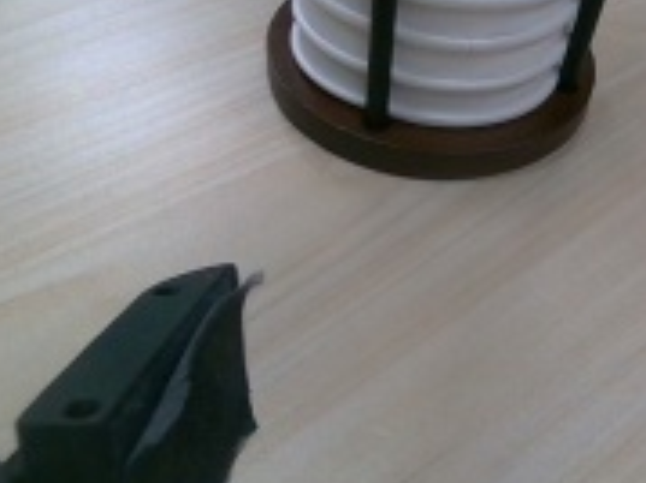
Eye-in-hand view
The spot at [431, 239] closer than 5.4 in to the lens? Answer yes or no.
no
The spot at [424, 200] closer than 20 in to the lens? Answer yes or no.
yes
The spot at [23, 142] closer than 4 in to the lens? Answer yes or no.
no
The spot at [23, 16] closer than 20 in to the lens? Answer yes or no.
yes
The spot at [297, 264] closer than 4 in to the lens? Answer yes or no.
no
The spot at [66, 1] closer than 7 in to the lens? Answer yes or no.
no
